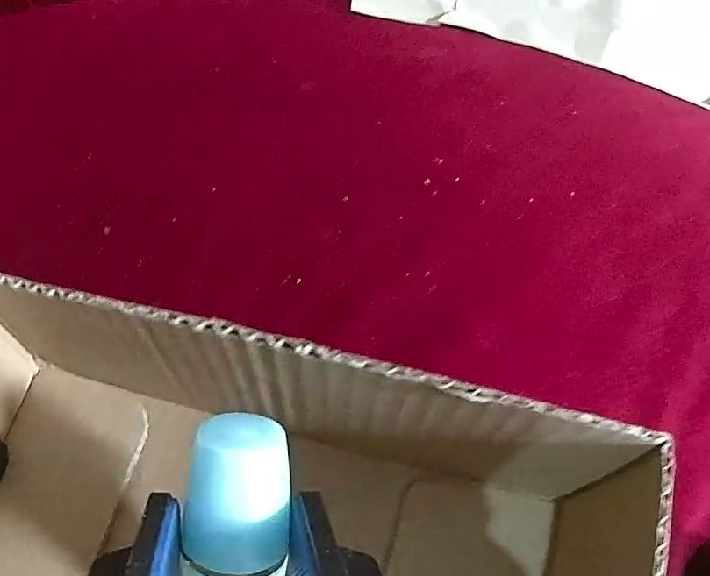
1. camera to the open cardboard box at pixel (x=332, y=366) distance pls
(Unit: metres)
0.120
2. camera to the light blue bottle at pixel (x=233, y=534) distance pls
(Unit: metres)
0.102
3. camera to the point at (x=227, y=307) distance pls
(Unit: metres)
0.197
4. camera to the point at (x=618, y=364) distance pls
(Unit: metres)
0.192
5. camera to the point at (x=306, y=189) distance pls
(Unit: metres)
0.228
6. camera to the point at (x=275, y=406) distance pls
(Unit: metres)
0.150
